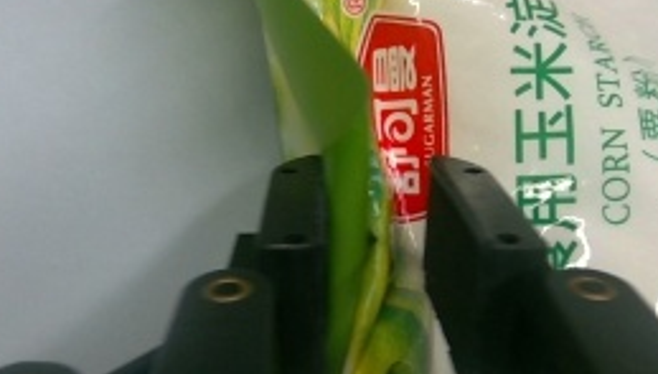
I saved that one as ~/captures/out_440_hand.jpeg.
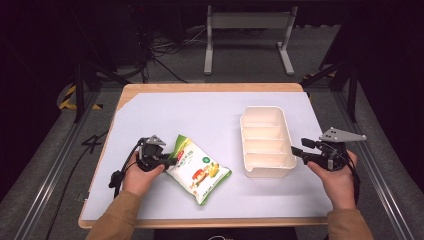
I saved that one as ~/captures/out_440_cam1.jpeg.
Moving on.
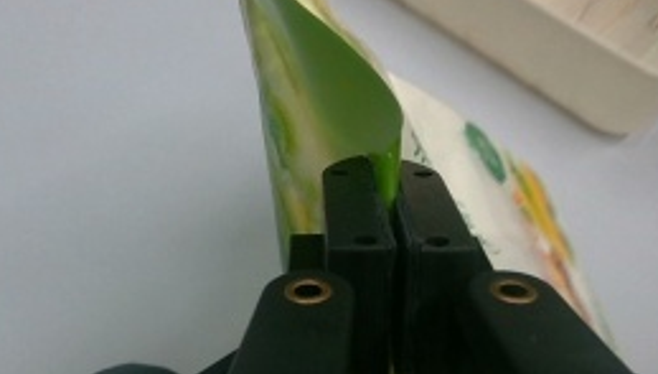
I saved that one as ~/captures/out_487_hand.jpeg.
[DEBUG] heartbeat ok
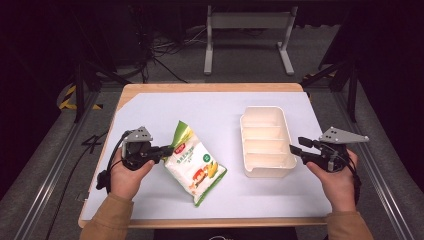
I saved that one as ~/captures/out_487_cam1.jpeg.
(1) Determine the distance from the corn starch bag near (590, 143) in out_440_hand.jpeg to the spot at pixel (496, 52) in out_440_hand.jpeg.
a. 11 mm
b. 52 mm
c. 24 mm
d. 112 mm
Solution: c
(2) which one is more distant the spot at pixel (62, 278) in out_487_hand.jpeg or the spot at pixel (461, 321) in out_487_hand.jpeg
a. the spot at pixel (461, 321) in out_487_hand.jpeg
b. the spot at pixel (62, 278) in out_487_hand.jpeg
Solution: b
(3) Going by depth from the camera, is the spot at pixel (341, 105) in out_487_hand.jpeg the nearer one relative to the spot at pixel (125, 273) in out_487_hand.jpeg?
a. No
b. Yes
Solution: b
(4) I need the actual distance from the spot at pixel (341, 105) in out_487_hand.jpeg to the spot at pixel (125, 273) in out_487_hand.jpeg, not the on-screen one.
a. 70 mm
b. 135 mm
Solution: b
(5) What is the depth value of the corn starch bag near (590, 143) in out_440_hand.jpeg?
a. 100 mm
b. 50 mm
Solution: a
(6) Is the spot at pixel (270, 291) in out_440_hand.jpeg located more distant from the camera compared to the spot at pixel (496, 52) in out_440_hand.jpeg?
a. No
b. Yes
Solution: a
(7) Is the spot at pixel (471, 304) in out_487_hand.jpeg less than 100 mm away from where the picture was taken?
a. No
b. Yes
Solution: b
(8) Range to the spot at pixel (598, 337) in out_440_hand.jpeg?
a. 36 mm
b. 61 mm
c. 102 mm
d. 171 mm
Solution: b
